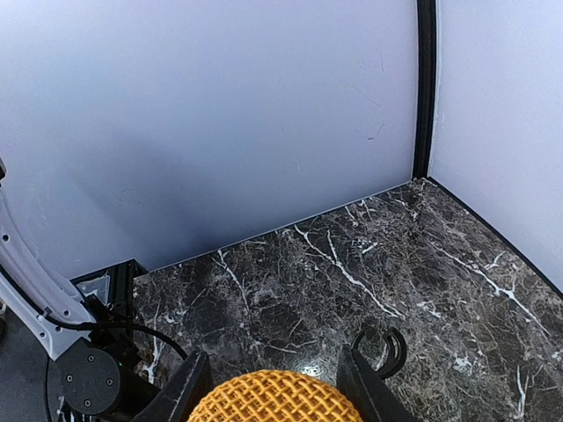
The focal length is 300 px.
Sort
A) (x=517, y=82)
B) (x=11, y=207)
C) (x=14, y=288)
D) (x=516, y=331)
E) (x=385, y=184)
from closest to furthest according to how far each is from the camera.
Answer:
(x=14, y=288)
(x=516, y=331)
(x=517, y=82)
(x=11, y=207)
(x=385, y=184)

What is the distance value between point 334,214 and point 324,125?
18.6 cm

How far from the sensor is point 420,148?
2.199 feet

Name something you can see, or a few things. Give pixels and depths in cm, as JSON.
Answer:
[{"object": "orange microphone", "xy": [273, 400], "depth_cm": 6.3}]

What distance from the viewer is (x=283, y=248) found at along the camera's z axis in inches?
22.44

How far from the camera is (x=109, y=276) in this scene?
571 mm

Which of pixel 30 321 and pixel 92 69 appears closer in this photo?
pixel 30 321

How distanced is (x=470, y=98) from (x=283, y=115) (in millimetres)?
381

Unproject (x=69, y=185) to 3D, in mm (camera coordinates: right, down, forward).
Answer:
(-385, -49, 478)

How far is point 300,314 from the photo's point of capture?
451 millimetres

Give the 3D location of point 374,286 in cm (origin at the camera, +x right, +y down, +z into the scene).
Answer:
(16.6, 12.2, 46.6)

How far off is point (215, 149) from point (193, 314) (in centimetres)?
29.4

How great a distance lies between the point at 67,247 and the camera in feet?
1.781

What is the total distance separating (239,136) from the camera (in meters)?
0.540

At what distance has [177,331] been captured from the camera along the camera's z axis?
45.6 cm

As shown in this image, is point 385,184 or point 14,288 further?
point 385,184

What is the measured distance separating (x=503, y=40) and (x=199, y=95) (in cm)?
54.1

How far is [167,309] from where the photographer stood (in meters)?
0.493
